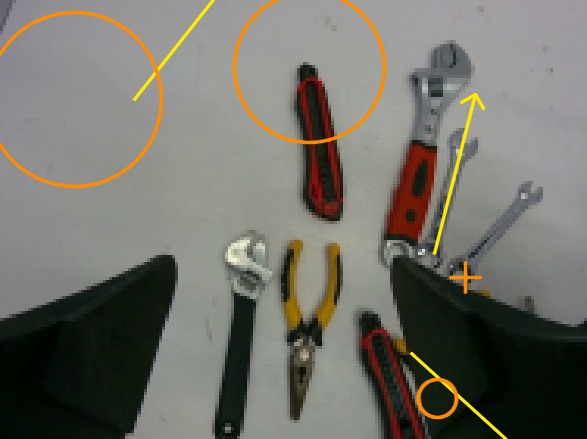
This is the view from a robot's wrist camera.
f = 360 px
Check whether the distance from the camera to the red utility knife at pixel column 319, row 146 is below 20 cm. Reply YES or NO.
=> NO
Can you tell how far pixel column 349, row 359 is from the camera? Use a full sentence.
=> Pixel column 349, row 359 lies at roughly 34.1 cm from the camera.
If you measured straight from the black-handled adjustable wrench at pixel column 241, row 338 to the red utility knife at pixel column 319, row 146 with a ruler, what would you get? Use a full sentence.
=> The 3D distance between the black-handled adjustable wrench at pixel column 241, row 338 and the red utility knife at pixel column 319, row 146 comes to 19.4 cm.
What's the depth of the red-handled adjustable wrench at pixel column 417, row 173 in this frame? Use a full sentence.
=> The estimated depth of the red-handled adjustable wrench at pixel column 417, row 173 from the camera is 35.8 cm.
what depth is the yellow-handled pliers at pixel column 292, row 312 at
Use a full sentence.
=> Relative to the camera, the yellow-handled pliers at pixel column 292, row 312 sit at a depth of 32.8 cm.
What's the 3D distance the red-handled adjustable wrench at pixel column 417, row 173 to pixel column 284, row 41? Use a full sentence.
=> The distance from the red-handled adjustable wrench at pixel column 417, row 173 to pixel column 284, row 41 is 19.4 cm.
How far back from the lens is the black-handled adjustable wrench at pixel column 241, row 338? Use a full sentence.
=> The black-handled adjustable wrench at pixel column 241, row 338 has a depth from the camera of 32.3 cm.
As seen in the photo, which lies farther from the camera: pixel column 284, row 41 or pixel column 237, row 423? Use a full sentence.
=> Of pixel column 284, row 41 and pixel column 237, row 423, the more remote from the camera is pixel column 284, row 41.
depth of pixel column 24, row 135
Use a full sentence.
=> The picture puts pixel column 24, row 135 at a depth of 32.7 cm.
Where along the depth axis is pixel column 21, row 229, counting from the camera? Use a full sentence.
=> Measured from the camera, pixel column 21, row 229 is 31.7 cm away.
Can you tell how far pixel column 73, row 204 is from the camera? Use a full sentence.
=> In camera coordinates, pixel column 73, row 204 has a depth of 32.5 cm.
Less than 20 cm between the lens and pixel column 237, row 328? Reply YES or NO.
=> NO
